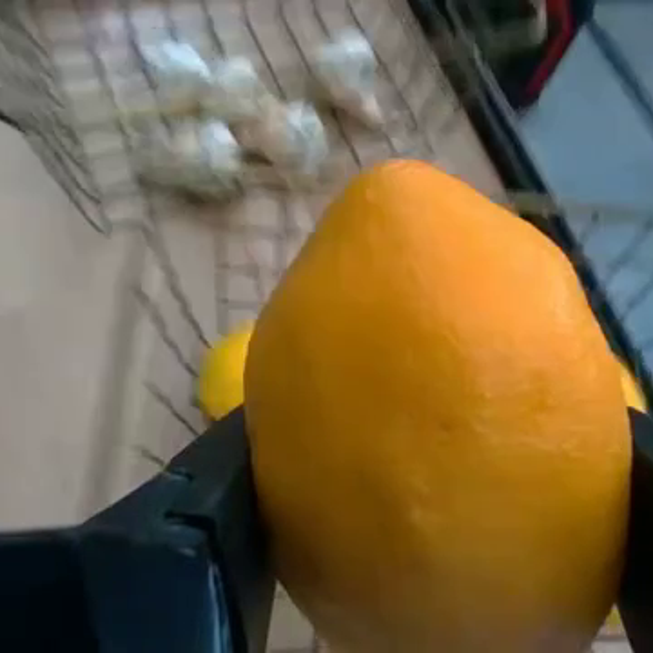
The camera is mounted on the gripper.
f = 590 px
The garlic bulb at pixel 185,160 lies at roughly 36.5 cm from the camera.
A gripper closing on the garlic bulb at pixel 185,160 needs an opening of about 7.0 cm.
